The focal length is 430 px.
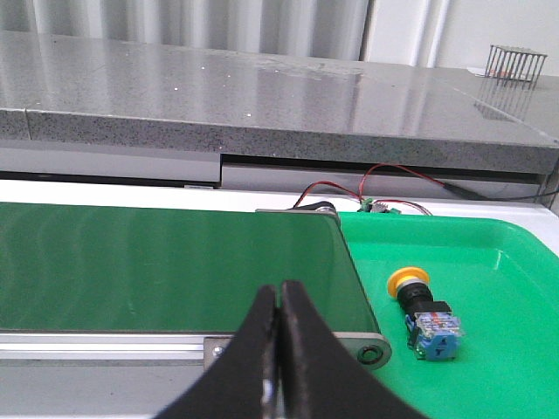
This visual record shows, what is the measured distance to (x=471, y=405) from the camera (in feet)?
0.99

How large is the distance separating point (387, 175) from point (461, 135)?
10.7 centimetres

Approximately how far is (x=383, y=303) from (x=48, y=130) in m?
0.42

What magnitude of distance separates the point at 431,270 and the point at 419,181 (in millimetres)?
180

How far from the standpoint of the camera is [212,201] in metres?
0.54

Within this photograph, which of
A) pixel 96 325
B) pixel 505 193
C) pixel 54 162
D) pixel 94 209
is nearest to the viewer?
pixel 96 325

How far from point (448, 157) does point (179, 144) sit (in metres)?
0.34

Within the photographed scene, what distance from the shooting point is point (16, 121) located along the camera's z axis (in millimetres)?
503

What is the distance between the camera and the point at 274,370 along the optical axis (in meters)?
0.08

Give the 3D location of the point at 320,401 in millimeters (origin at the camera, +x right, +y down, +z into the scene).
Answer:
(7, 30, 64)

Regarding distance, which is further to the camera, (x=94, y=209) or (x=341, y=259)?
(x=94, y=209)

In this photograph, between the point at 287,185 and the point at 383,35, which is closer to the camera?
the point at 287,185

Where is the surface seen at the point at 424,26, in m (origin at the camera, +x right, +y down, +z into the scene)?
(0.355, -0.417, 1.046)

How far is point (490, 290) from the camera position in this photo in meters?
0.42

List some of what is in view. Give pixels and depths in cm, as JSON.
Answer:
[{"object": "button", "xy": [424, 312], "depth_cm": 34.3}, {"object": "green tray", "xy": [489, 263], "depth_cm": 46.4}]

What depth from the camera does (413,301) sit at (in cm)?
36.3

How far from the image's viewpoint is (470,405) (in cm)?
30.3

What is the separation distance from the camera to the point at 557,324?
38.4 cm
